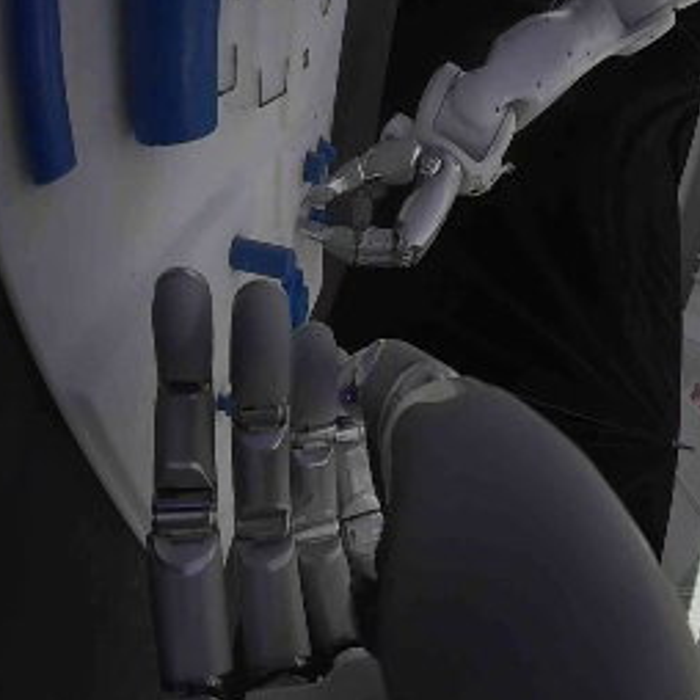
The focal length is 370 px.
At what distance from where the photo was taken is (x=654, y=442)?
89.9cm

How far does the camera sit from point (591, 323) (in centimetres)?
93.8

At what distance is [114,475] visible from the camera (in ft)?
0.46

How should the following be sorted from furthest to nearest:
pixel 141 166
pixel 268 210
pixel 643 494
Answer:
pixel 643 494, pixel 268 210, pixel 141 166

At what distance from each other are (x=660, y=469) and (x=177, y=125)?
134.2cm

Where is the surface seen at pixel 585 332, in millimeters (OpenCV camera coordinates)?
(657, -61, 916)

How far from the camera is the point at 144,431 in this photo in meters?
0.15

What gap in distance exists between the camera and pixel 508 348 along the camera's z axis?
3.105 ft

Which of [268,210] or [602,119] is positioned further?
[602,119]

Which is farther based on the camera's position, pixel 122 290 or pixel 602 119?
pixel 602 119

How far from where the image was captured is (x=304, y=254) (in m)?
0.41

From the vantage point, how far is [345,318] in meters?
0.96

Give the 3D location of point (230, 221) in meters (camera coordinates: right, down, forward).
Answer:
(-0.068, -0.058, 0.207)

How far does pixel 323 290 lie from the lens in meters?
0.61

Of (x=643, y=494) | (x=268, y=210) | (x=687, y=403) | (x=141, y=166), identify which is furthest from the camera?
(x=687, y=403)

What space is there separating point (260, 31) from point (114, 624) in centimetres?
24.3

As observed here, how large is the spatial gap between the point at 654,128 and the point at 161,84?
5.239 ft

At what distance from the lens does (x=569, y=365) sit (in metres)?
0.92

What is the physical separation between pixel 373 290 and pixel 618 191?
87.9 centimetres

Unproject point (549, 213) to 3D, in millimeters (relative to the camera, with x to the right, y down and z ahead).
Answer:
(557, -337, 959)

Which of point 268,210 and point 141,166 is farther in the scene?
point 268,210

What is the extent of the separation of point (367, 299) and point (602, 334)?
2.276 feet

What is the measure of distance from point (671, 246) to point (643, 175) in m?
0.25
